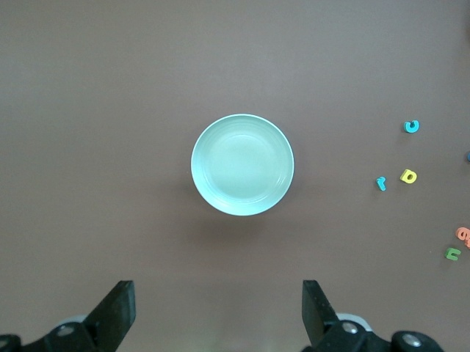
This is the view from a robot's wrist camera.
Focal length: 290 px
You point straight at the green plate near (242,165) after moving 20 mm right and 54 mm up.
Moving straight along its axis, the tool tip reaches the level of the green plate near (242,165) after 408 mm.
